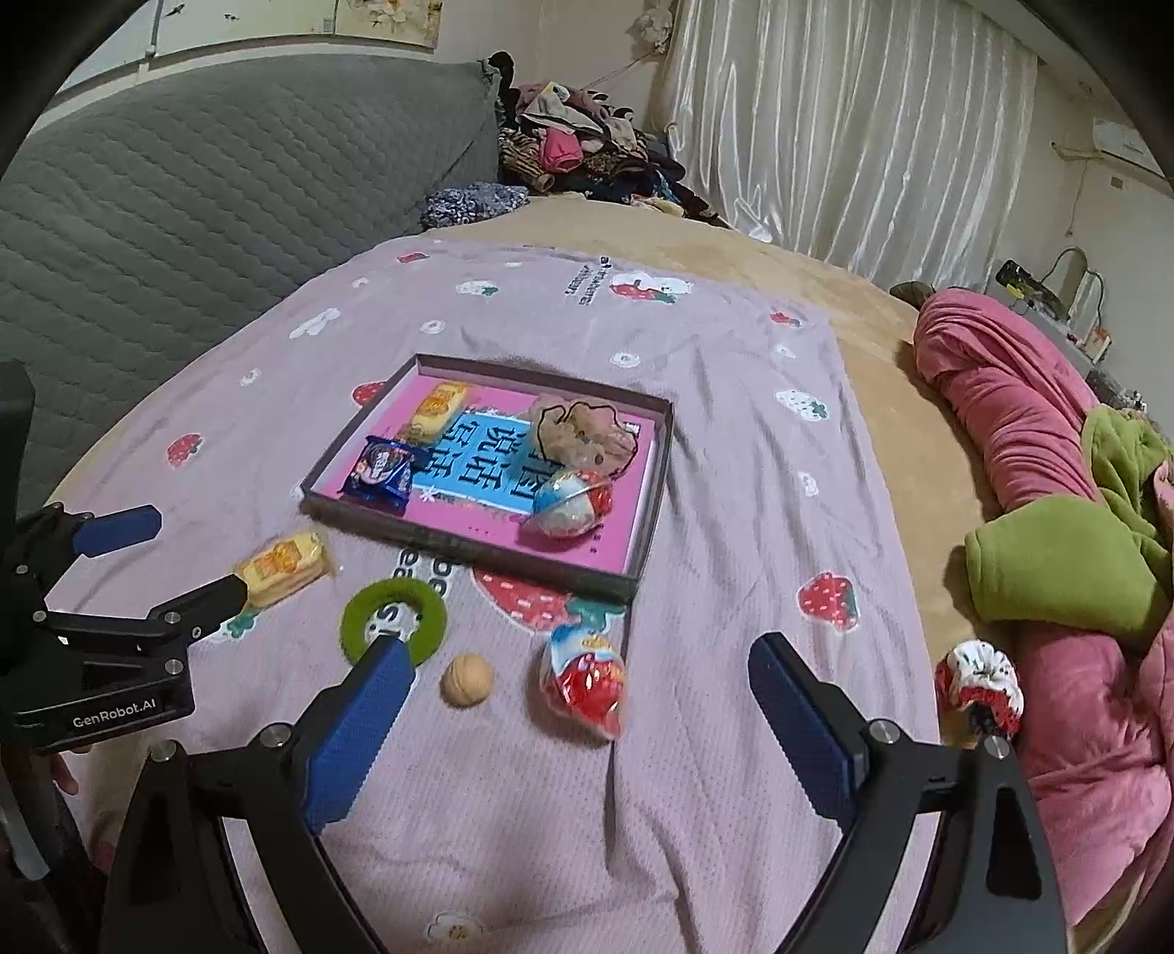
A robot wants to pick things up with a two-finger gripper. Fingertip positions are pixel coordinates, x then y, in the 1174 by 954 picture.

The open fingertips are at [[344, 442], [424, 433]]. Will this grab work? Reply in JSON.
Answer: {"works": false, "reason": "slips"}

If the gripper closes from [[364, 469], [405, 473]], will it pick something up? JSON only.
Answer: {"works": false, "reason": "too_narrow"}

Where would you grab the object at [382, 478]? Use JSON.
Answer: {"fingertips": [[333, 489], [423, 458]]}

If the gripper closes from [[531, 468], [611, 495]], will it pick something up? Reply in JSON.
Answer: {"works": false, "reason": "slips"}

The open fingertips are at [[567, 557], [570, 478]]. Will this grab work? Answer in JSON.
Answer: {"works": true}

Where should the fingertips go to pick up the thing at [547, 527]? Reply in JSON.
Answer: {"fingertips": [[525, 502], [620, 527]]}

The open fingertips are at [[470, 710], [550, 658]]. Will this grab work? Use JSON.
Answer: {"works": false, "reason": "blocked"}

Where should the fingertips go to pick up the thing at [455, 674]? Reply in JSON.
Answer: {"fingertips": [[432, 696], [508, 671]]}

